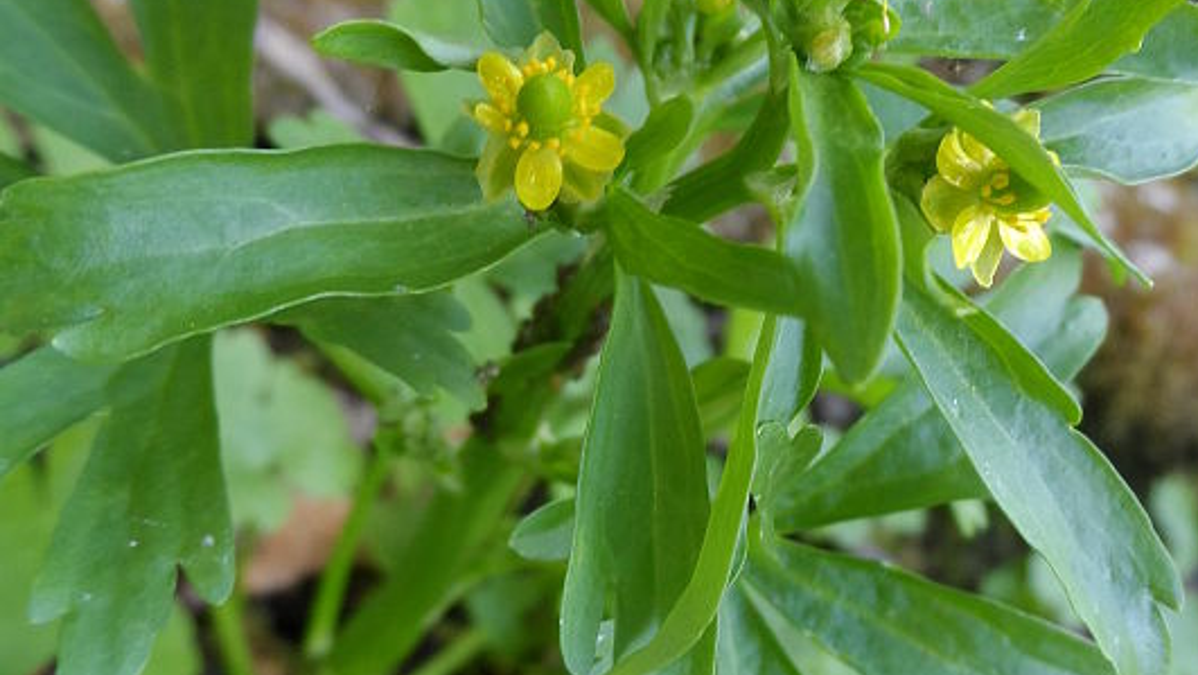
Camera-to-yellow flower seen at (984, 204) range? -> 5.6 inches.
Estimate depth: the green leaf seen at (639, 536). -> 5.8 inches.
Between the yellow flower seen at (984, 204) and the green leaf seen at (639, 536), what's the distance? -> 1.4 inches.
How far does the surface at (804, 231) lie from the point of view of this shot? -> 5.0 inches.
depth from camera for the surface at (959, 174) -> 5.6 inches.
What is the direct line distance between the surface at (612, 576) and the surface at (113, 642)? -> 1.7 inches.
Tell me the distance between the camera and the surface at (612, 576). -> 5.7 inches.
Tell me how far into the scene the surface at (113, 642) sits, measured from the camera. -> 6.2 inches.
